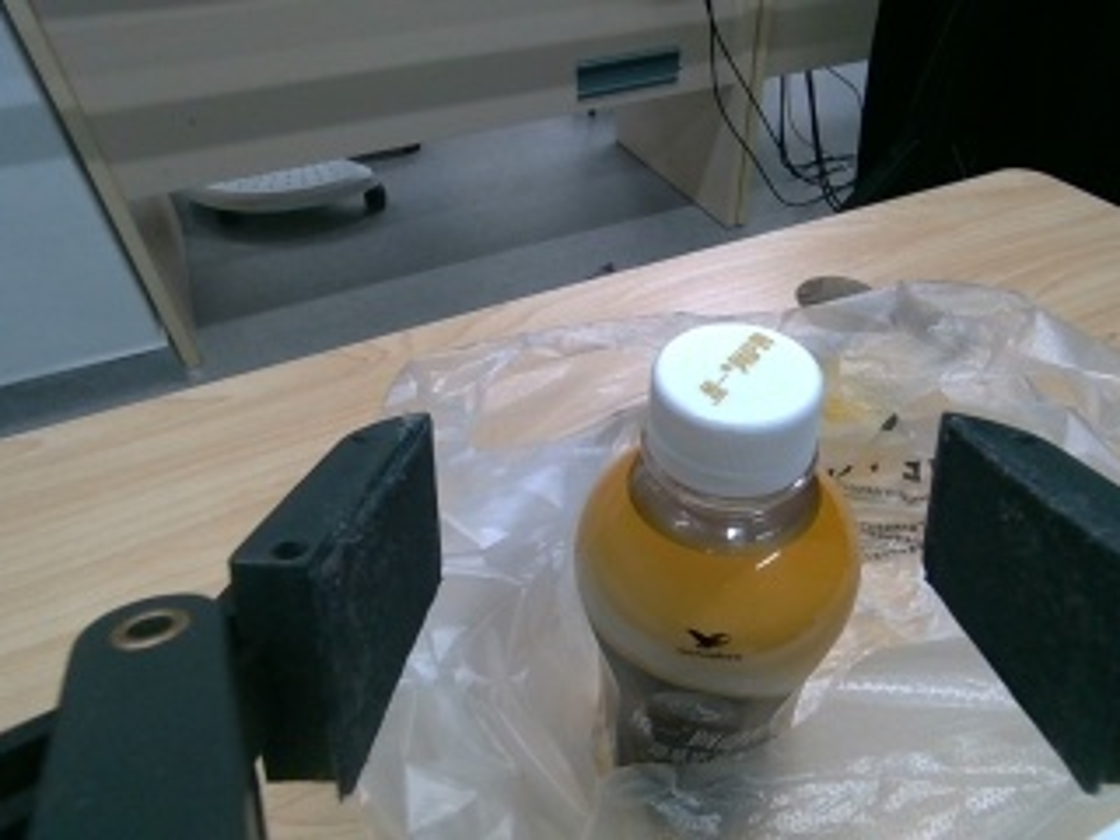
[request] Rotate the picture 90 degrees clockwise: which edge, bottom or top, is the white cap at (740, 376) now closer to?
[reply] bottom
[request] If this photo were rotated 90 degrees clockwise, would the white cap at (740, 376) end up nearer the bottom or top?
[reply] bottom
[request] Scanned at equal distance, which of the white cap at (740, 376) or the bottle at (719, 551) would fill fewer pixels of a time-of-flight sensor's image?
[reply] the white cap
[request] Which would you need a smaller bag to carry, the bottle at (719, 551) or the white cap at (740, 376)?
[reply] the white cap
